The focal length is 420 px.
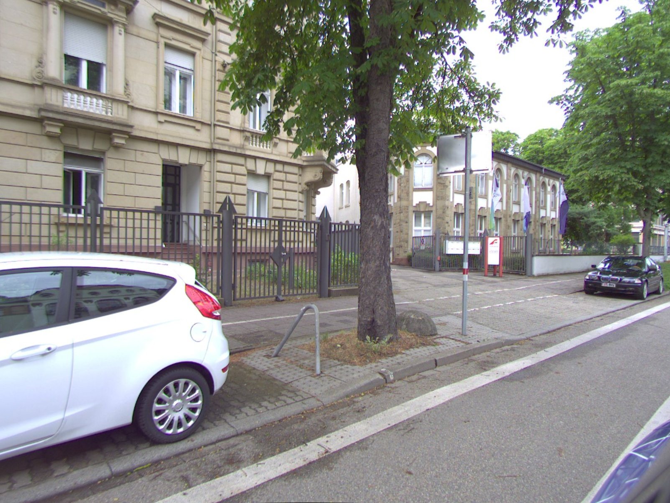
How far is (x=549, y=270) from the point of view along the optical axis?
21.5m

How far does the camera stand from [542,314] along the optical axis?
399 inches

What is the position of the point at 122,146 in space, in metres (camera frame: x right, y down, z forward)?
(-6.79, -3.24, 12.85)

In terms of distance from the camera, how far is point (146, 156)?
13385 millimetres

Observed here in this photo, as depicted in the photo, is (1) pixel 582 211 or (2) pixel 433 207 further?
(1) pixel 582 211

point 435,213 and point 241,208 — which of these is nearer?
point 241,208

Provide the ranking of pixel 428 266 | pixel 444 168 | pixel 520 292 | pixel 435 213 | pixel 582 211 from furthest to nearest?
pixel 582 211
pixel 435 213
pixel 428 266
pixel 520 292
pixel 444 168

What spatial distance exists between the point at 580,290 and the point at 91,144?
1714 centimetres

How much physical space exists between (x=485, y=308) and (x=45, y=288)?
948 cm

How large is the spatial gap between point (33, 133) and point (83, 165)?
5.02 ft

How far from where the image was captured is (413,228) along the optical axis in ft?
87.6

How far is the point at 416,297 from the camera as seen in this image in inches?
466

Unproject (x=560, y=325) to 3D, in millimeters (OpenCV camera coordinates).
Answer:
(4595, 1460, 8816)

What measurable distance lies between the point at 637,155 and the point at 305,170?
1374cm

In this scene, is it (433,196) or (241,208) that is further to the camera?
(433,196)

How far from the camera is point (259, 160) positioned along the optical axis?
16.2m

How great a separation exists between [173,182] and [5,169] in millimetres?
5853

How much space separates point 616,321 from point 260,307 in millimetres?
7725

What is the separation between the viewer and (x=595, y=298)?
1374 cm

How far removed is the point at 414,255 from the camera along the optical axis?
24103 millimetres

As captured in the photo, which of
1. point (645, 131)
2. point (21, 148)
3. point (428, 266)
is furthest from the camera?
point (428, 266)

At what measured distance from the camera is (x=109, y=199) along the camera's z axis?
41.4 ft

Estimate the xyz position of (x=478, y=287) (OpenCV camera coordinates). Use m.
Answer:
(5.02, 1.21, 14.98)
